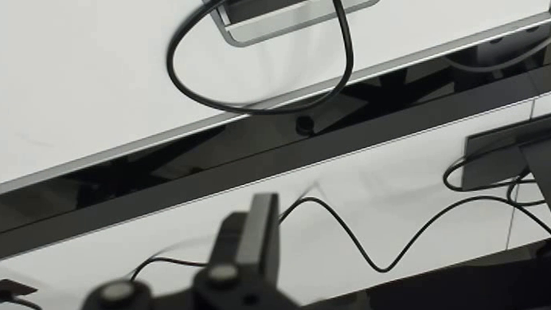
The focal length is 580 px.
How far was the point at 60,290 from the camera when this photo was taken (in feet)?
3.398

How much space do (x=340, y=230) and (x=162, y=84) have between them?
0.531 meters

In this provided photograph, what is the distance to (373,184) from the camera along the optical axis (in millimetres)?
914

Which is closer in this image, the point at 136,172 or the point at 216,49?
the point at 216,49

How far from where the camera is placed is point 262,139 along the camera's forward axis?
79.3cm

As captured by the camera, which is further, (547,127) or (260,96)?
(547,127)

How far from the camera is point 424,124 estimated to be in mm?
795

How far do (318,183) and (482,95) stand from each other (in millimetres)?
270

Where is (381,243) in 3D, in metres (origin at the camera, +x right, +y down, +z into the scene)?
(0.211, 0.175, 1.146)

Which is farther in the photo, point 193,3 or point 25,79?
point 25,79

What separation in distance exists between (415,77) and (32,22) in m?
0.443

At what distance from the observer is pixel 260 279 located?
0.117m

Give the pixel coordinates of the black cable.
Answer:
[249, 111]

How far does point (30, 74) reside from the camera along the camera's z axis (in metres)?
0.575

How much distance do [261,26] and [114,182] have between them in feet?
1.175

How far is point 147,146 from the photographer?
70.6cm

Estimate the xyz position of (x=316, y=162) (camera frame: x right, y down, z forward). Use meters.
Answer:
(0.058, 0.011, 0.817)

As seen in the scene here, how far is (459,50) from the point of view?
65.5 cm
